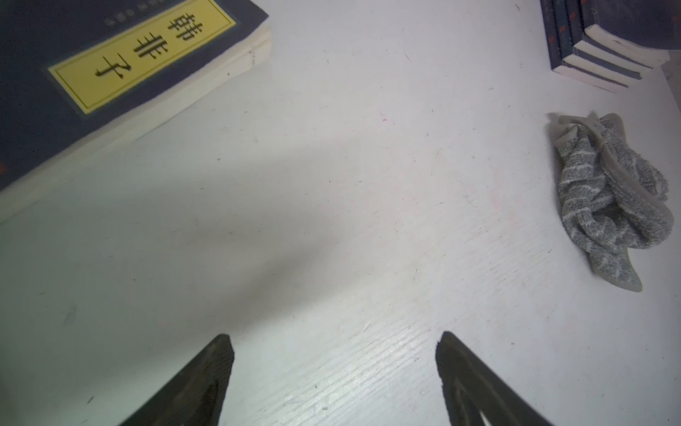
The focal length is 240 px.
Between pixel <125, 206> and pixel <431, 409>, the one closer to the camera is pixel <125, 206>.
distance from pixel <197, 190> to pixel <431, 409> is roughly 0.209 m
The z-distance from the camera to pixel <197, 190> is 0.143 m.
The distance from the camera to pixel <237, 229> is 0.147 m.
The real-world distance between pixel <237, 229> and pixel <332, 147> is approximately 0.085 m.
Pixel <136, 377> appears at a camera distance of 0.122 m.
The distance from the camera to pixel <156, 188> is 0.137 m.
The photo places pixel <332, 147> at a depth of 0.176 m.
